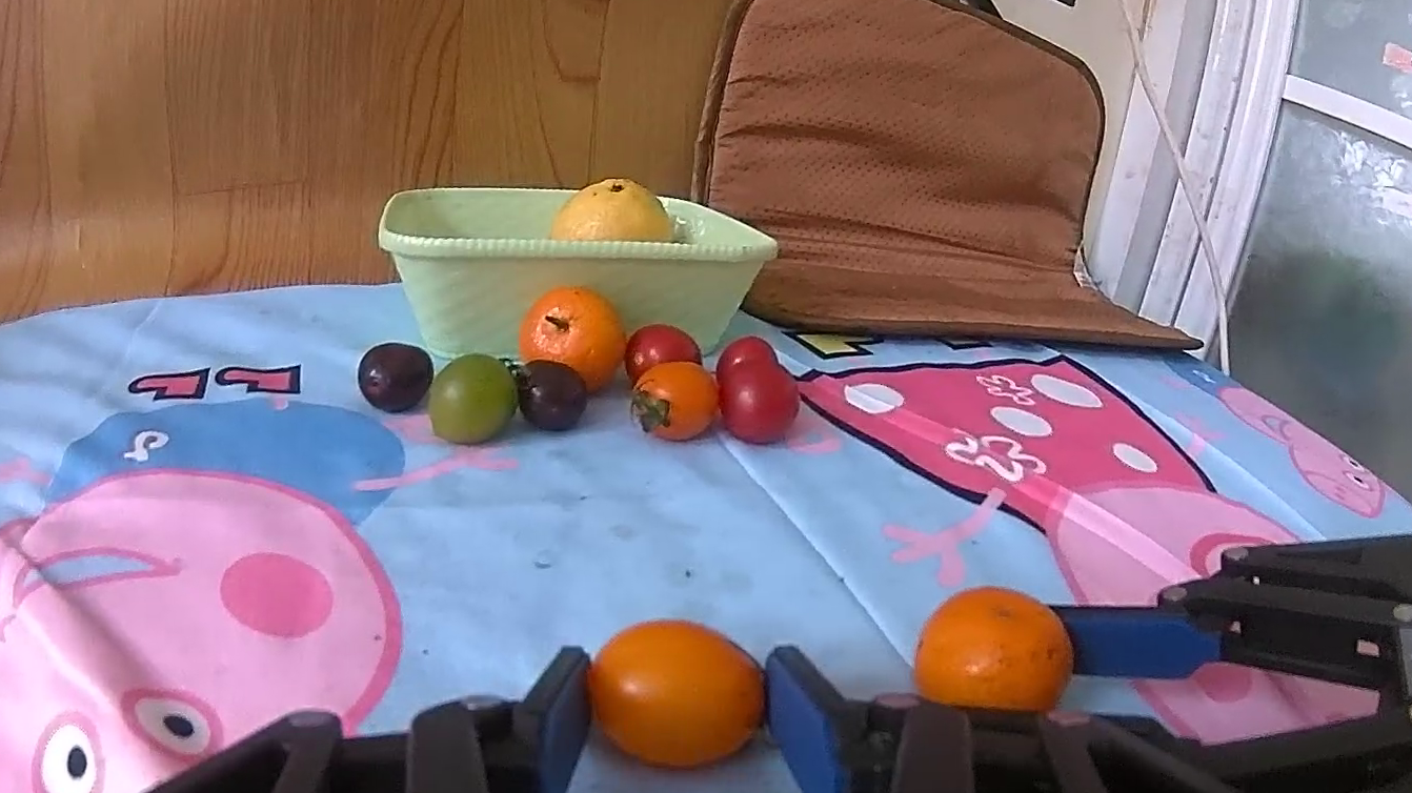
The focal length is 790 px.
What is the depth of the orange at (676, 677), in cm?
15.5
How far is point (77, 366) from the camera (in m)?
0.269
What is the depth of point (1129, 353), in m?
0.454
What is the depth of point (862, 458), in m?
0.280
